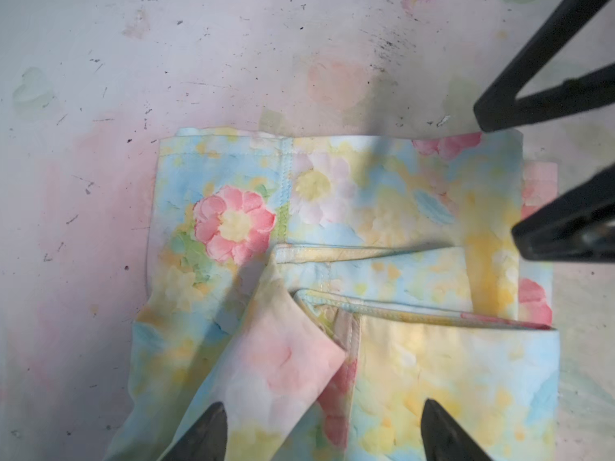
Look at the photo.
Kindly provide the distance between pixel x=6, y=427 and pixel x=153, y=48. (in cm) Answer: about 27.2 centimetres
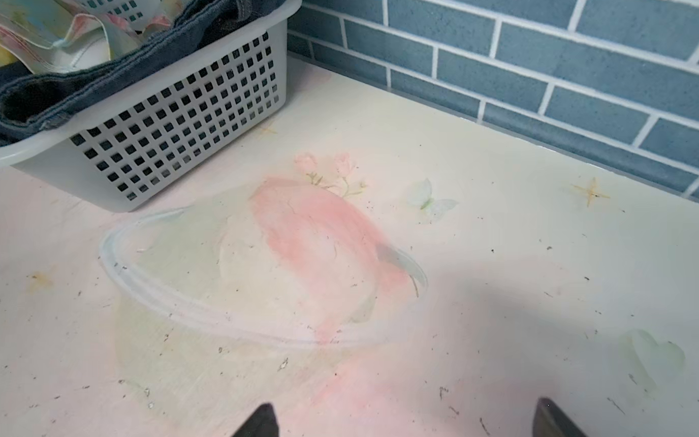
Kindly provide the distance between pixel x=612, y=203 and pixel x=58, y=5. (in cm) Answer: about 52.0 centimetres
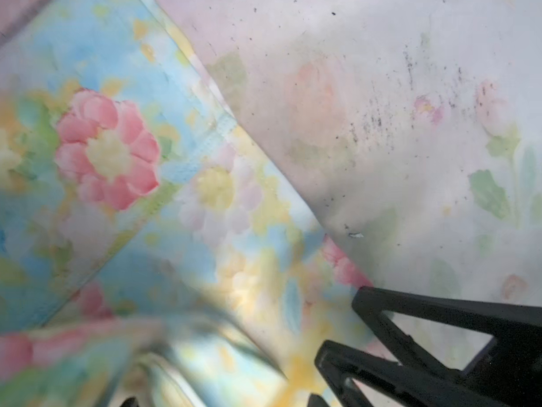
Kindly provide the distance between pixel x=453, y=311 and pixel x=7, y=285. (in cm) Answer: about 20.5 centimetres
